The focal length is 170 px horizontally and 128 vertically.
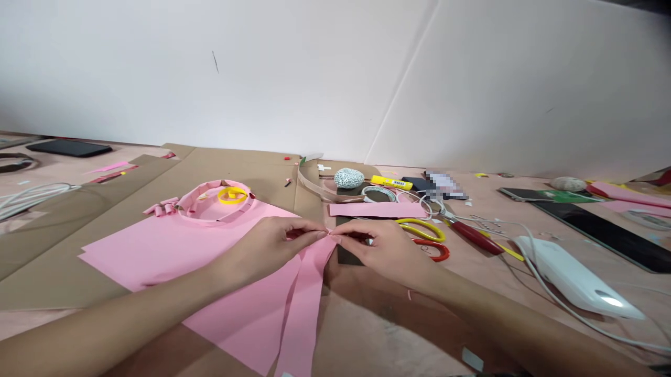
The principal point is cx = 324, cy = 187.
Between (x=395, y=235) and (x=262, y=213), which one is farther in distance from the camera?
(x=262, y=213)

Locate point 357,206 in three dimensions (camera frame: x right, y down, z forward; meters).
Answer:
(0.075, 0.056, 0.377)

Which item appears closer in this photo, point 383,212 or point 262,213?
point 262,213

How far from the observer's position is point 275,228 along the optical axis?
0.639 ft

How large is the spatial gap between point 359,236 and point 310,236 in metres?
0.082

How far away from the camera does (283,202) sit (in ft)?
1.182

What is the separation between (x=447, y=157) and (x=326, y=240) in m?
0.708

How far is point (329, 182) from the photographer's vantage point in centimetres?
47.0

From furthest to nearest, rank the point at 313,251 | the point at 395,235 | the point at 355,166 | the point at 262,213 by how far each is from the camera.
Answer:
the point at 355,166
the point at 262,213
the point at 313,251
the point at 395,235

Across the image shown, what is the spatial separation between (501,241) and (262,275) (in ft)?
1.641

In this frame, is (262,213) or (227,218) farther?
(262,213)

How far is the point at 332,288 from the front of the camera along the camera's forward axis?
0.230 m

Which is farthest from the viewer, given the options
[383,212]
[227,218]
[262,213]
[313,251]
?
[383,212]

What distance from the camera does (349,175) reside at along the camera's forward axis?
1.364ft

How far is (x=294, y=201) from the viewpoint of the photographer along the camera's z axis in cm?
37.0

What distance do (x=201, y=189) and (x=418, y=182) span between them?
0.552m

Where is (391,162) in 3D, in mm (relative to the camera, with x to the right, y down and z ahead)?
(254, -126, 626)

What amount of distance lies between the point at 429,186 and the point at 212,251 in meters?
0.542

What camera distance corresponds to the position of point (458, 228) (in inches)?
14.42

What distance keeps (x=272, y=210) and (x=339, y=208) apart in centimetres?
14.0

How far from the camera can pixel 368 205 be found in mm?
382

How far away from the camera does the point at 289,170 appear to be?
473 mm

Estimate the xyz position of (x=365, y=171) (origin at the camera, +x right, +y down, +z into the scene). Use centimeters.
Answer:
(14.0, -7.5, 56.1)
